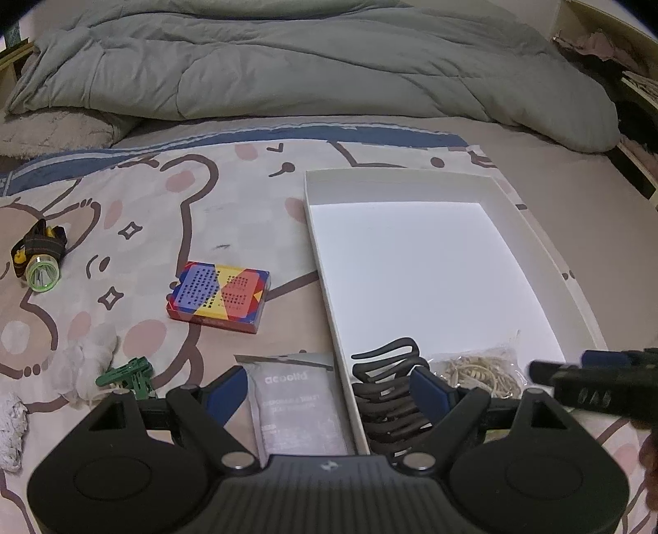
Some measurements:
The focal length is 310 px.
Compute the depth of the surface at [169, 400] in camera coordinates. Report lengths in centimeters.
Approximately 8.5cm.

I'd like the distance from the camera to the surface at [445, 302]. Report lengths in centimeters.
I'd say 30.5cm.

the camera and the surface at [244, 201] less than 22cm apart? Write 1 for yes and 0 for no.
0

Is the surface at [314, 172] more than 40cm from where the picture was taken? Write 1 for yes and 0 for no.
0

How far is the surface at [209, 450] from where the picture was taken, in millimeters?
That's 63mm.

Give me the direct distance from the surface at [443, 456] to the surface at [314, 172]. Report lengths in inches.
They're about 13.0in apart.

